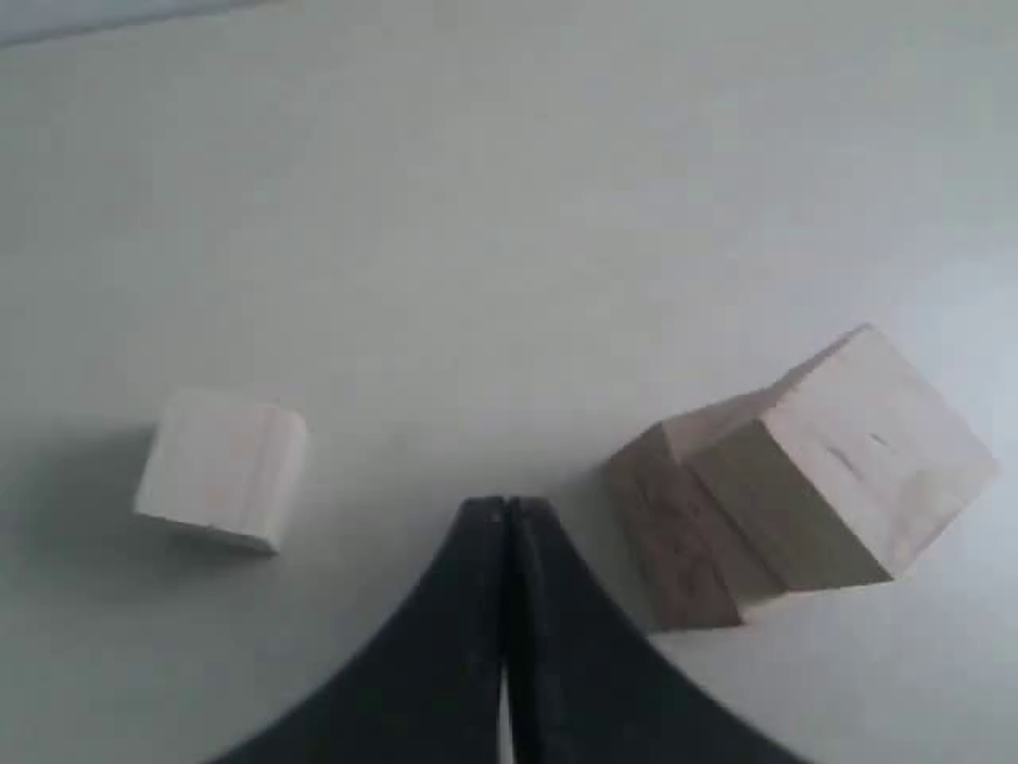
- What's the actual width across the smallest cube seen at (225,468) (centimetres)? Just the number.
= 5.8
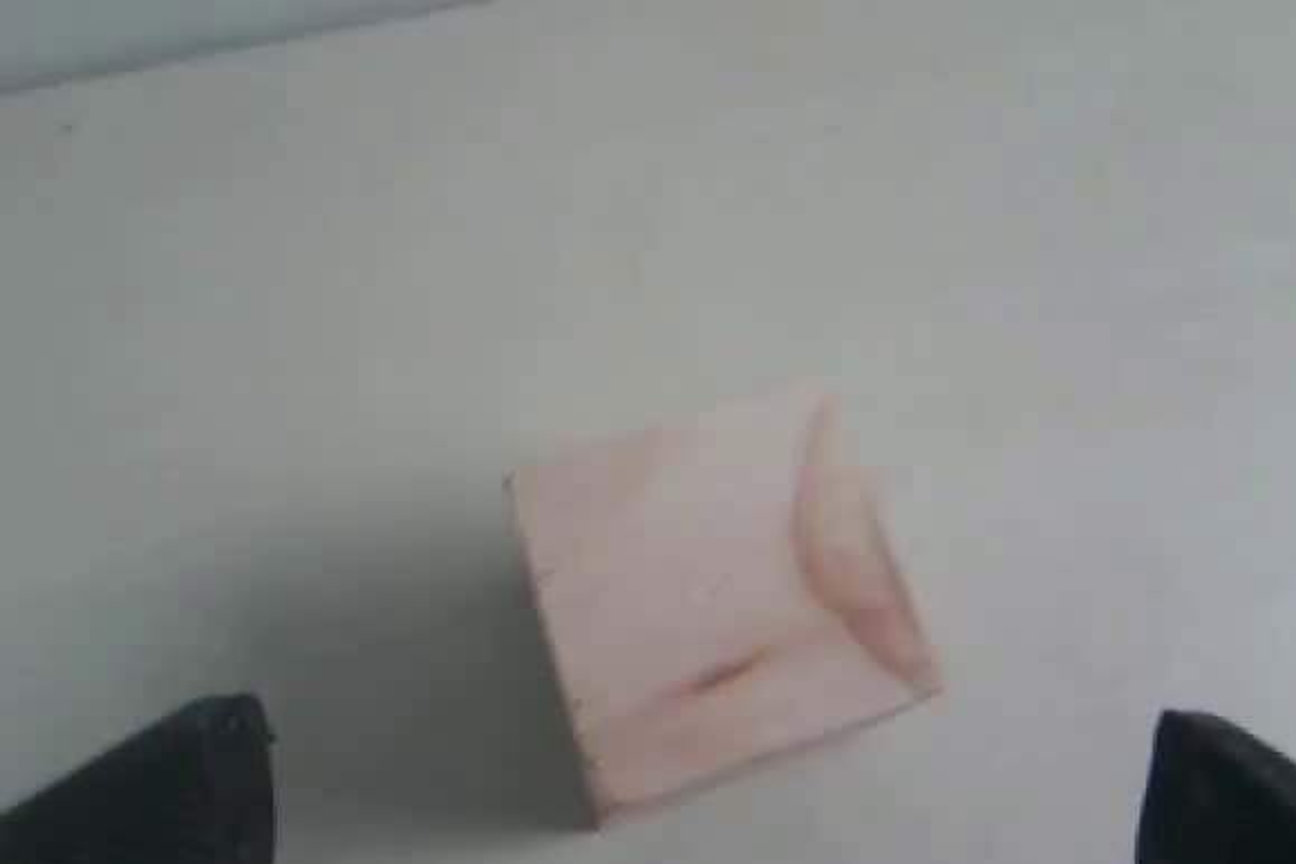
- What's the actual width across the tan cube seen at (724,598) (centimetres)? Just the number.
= 6.1
